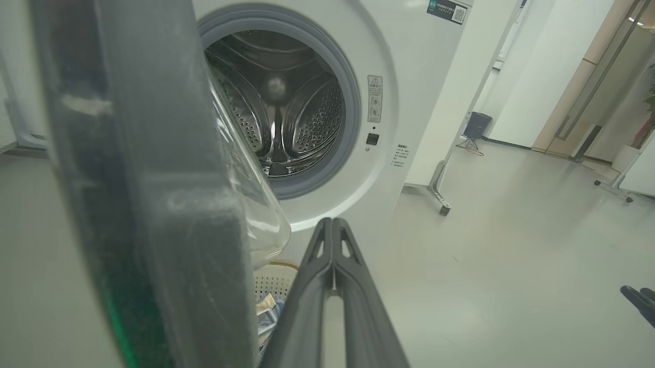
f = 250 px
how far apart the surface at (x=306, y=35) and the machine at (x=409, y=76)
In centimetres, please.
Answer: 18.6 cm
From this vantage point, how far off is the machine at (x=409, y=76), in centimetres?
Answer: 43.2 cm
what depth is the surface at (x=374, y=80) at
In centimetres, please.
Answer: 44.4 cm
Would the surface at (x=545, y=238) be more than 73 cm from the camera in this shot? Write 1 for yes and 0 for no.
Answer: 1
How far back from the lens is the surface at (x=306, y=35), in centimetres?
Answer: 38.6 cm
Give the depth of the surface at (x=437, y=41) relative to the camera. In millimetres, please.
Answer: 406 mm
